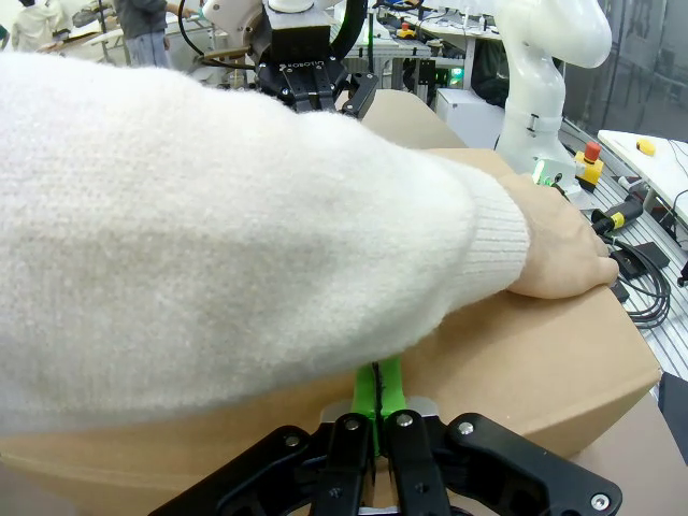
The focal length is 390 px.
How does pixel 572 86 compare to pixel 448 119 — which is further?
pixel 572 86

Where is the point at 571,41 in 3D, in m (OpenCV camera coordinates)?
(0.365, -0.350, 0.470)

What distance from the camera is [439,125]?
0.620m

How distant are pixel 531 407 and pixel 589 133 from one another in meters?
3.704

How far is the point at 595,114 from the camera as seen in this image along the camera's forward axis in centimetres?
275.5

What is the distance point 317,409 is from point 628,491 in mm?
248

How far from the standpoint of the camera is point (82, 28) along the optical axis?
276.5 cm

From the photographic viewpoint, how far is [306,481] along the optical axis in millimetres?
92

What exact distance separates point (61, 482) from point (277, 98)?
0.996 ft

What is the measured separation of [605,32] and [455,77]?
1.894 metres

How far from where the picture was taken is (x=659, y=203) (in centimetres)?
72.0

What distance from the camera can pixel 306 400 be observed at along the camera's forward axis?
161 millimetres

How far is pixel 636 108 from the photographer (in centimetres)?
227.9

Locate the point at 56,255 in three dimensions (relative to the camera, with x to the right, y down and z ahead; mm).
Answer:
(-54, -1, 60)

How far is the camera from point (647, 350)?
17.1cm

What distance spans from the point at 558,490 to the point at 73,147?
0.123m

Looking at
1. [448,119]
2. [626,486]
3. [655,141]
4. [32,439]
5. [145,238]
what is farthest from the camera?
[448,119]

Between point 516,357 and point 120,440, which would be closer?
point 120,440

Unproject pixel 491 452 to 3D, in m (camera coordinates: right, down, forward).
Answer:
(0.036, 0.046, 0.081)

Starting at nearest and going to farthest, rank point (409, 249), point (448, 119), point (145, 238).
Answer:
point (145, 238) < point (409, 249) < point (448, 119)

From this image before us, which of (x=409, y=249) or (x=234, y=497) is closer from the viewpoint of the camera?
(x=234, y=497)

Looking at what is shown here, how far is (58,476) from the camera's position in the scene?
126 mm

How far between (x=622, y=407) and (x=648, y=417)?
126mm
